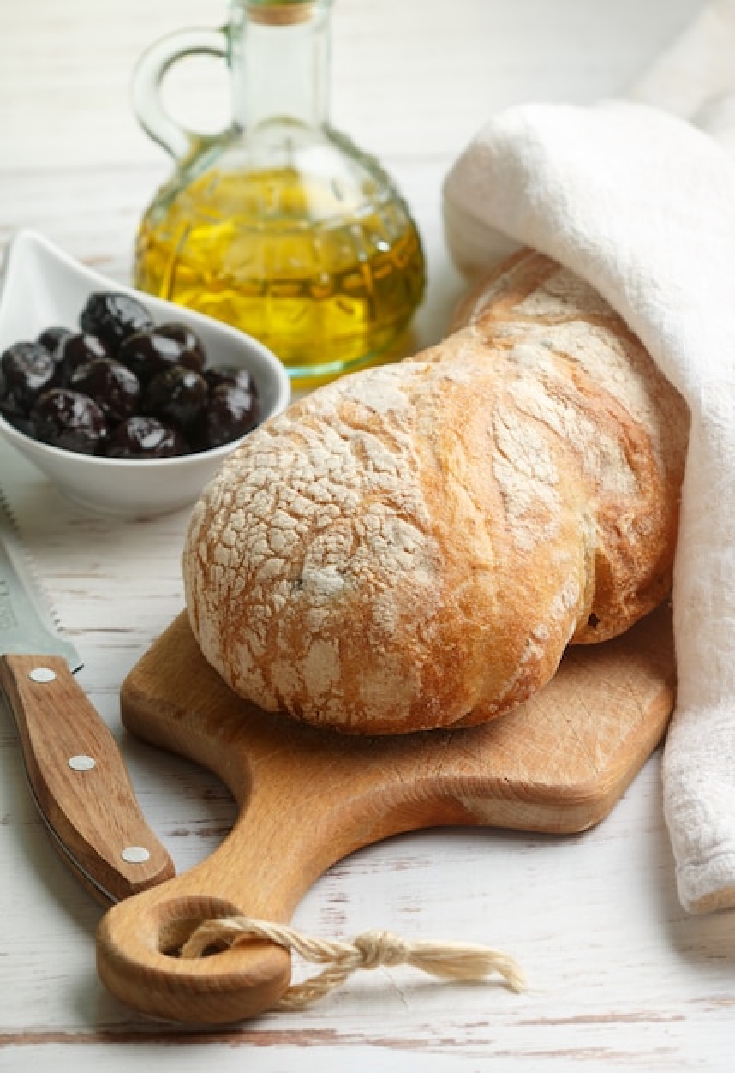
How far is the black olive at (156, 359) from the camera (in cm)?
87.6
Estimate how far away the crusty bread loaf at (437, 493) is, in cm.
75.8
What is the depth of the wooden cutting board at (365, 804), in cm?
74.5
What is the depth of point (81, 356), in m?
0.881
